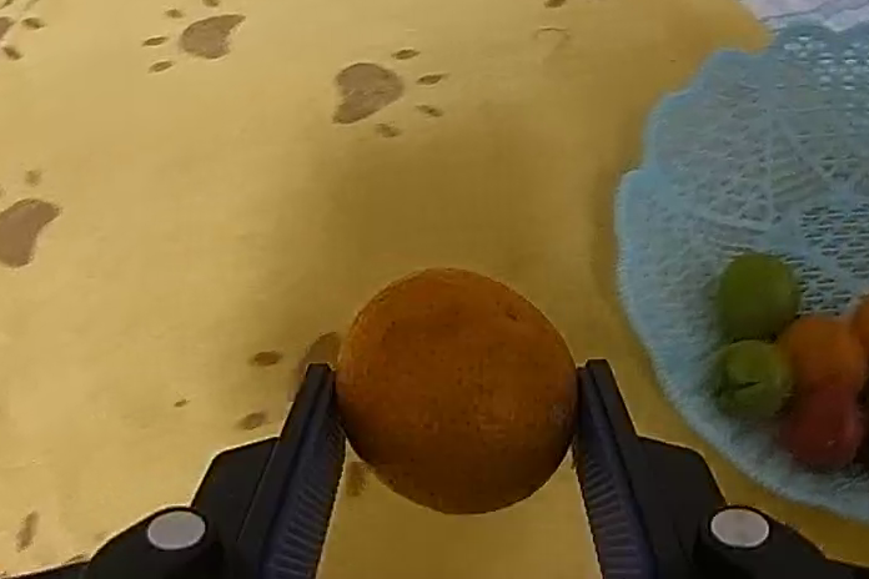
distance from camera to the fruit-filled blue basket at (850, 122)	31.7 cm.
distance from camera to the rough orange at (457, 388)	10.2 cm.
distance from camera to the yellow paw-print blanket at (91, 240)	32.6 cm.
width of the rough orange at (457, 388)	3.5 cm.
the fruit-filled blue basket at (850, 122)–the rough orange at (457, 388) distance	28.5 cm.
